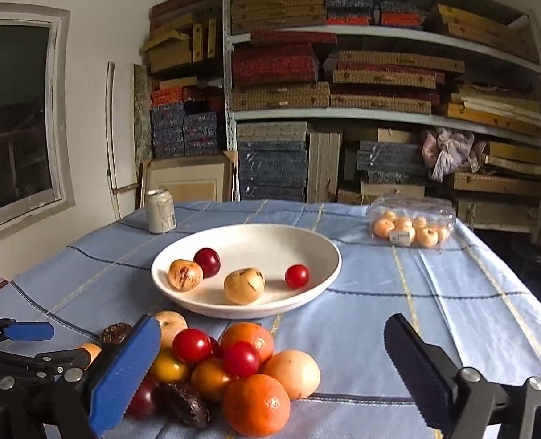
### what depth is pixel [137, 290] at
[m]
0.349

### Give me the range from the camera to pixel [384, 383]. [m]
0.191

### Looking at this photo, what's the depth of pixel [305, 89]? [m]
1.294

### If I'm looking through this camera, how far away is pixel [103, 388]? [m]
0.058

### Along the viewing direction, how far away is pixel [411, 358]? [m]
0.079

